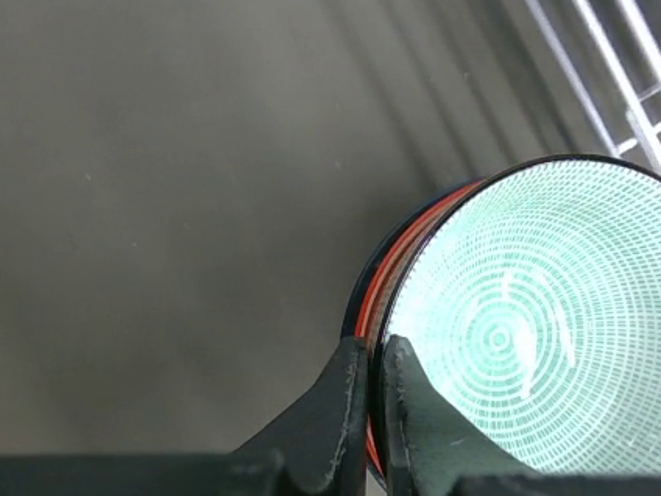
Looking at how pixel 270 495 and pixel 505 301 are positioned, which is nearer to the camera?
pixel 270 495

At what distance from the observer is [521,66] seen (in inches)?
9.75

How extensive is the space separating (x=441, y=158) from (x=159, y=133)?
0.362 feet

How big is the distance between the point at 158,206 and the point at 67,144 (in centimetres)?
4.1

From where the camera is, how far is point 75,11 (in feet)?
0.79

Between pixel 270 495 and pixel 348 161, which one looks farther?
pixel 348 161

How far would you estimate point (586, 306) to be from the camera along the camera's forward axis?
18.5cm

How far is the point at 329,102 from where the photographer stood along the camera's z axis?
0.798 ft

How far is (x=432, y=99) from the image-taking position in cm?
24.5

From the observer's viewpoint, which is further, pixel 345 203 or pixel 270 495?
pixel 345 203

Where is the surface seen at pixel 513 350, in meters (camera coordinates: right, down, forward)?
(0.058, 0.032, 0.188)

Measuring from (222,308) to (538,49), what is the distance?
0.542ft

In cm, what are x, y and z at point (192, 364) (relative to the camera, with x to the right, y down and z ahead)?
(-5.2, 4.5, 23.5)

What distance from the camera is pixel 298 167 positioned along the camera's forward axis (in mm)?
241

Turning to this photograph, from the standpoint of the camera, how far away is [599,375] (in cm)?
18.4

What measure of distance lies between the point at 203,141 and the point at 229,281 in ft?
0.18

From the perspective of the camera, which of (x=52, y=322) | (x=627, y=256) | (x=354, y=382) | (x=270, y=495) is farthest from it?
(x=52, y=322)

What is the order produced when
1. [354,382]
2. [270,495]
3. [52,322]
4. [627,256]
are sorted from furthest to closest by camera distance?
1. [52,322]
2. [627,256]
3. [354,382]
4. [270,495]

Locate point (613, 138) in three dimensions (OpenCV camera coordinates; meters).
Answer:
(0.115, -0.045, 0.242)

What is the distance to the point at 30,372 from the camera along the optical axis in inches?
9.15

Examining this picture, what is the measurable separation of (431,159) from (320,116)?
47 mm

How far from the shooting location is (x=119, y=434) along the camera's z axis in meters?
0.23

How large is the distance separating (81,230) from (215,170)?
5.5 cm
